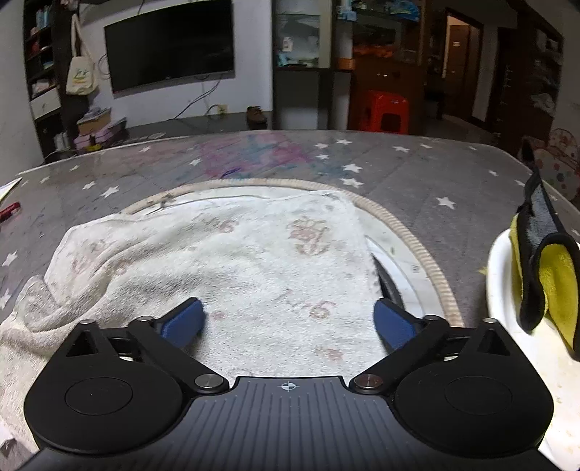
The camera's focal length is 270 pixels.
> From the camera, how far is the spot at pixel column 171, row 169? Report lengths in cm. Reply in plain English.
The depth of the spot at pixel column 171, row 169 is 30.7 cm.
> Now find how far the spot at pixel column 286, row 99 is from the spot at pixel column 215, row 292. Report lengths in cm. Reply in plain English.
The distance separating the spot at pixel column 215, row 292 and the spot at pixel column 286, row 99 is roughly 199.1 cm.
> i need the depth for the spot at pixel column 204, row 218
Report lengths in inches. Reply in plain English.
The spot at pixel column 204, row 218 appears at a camera distance of 8.6 in.
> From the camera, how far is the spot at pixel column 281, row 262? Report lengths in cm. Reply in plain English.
Relative to the camera, the spot at pixel column 281, row 262 sits at a depth of 18.5 cm.
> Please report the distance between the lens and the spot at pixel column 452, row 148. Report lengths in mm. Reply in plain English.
Measured from the camera, the spot at pixel column 452, row 148 is 407 mm away.
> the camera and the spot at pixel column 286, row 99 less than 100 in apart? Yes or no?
yes
